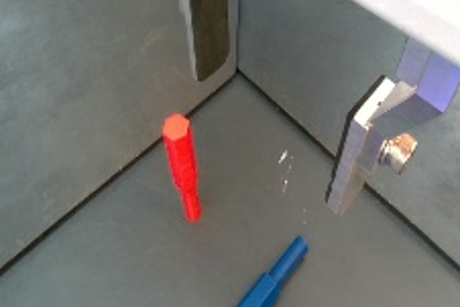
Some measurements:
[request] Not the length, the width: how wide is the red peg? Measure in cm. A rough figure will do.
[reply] About 2 cm.
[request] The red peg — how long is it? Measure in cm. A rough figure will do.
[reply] About 10 cm.
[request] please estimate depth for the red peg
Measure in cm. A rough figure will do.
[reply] About 28 cm.
